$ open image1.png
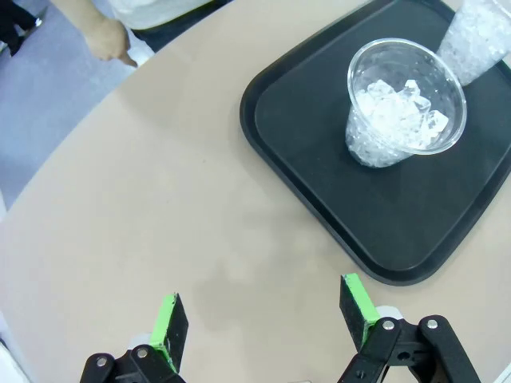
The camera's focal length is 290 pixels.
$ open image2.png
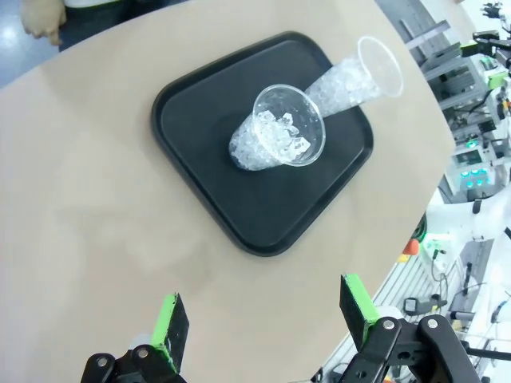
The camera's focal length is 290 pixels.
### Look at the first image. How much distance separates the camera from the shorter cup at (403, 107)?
19.1 cm

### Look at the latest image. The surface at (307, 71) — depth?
45.5 cm

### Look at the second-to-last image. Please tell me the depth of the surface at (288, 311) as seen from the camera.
27.3 cm

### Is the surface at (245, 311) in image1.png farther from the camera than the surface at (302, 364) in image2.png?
No

